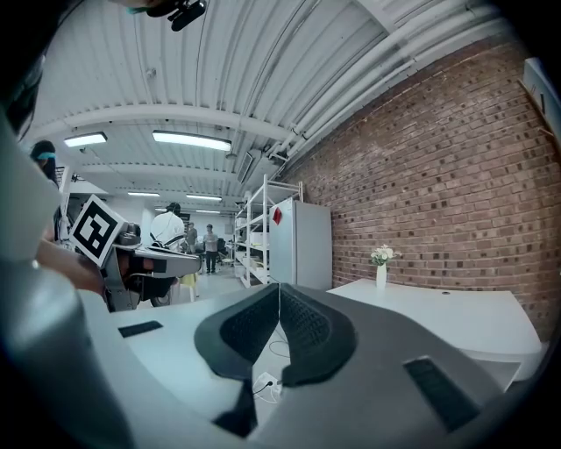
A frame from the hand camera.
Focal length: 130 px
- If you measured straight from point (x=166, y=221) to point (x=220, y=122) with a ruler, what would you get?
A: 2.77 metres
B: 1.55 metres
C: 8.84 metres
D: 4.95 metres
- B: 1.55 metres
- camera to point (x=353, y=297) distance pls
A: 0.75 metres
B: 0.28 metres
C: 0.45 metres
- A: 0.75 metres
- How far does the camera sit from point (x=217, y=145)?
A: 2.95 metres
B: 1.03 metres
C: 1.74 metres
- C: 1.74 metres
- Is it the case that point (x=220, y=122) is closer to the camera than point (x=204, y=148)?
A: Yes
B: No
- A: Yes
